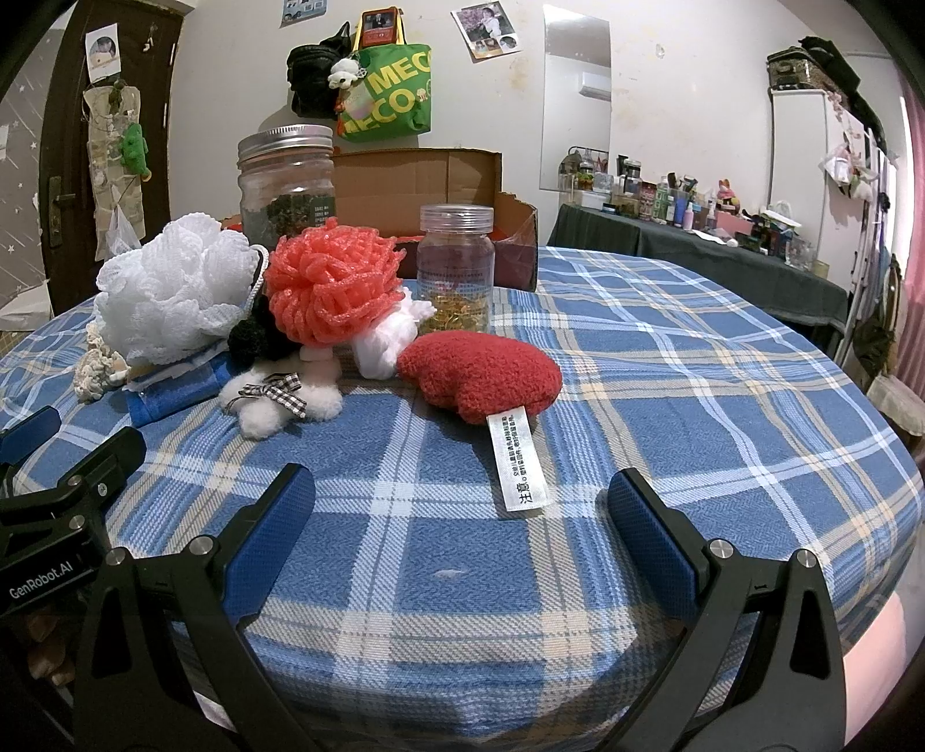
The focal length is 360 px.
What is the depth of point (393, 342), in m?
0.15
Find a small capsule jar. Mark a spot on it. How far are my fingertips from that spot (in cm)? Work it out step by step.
Where the fingertips would meet: at (462, 467), depth ≈ 12.9 cm
Small capsule jar: at (455, 264), depth ≈ 17.8 cm
Ahead = object depth - fingertip depth = 17.8 - 12.9 = 4.9 cm
Right of the fingertips ≈ -0.3 cm
Down from the fingertips ≈ -9.0 cm
Distance = √(ahead² + right² + down²) = √(4.9² + (-0.3)² + (-9.0)²) = 10.3 cm
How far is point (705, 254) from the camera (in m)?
0.73
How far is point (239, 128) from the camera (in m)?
1.06
